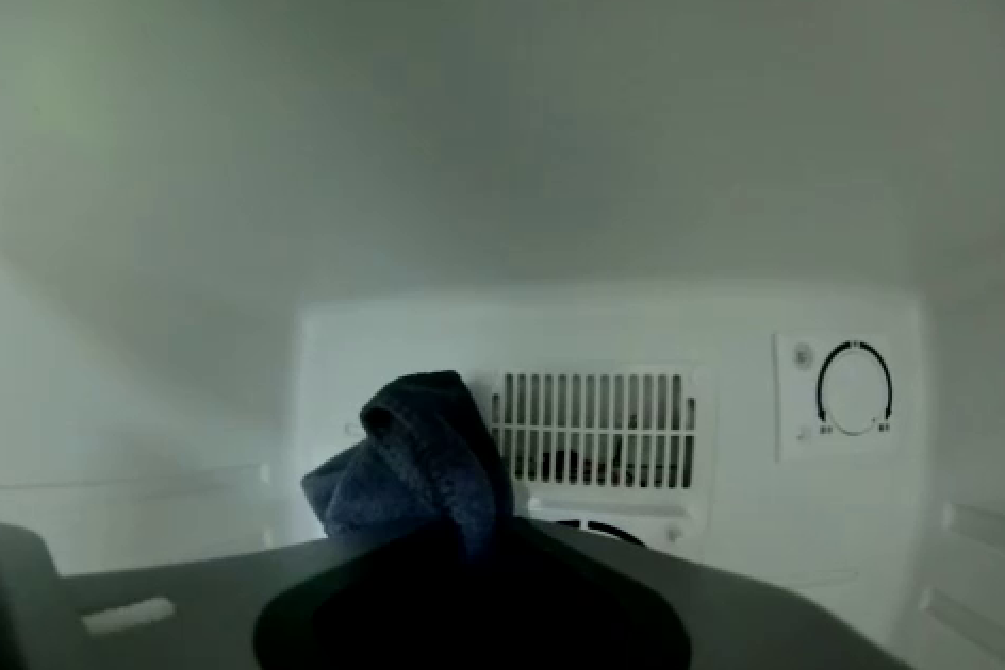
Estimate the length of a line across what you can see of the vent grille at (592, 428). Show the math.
Physical span ≈ 4.8 cm
Edge pixels: (592, 373), (592, 488)
Apparent span = 488 - 373 = 115 px
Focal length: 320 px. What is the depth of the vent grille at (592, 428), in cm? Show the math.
Depth = focal length * physical span / apparent span = 320 * 4.8 / 115 = 13.4 cm
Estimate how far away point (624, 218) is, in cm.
8.6
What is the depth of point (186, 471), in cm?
12.0
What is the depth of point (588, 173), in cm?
6.9
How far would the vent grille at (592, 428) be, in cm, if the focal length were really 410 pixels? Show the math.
Depth = focal length * physical span / apparent span = 410 * 4.8 / 115 = 17.1 cm
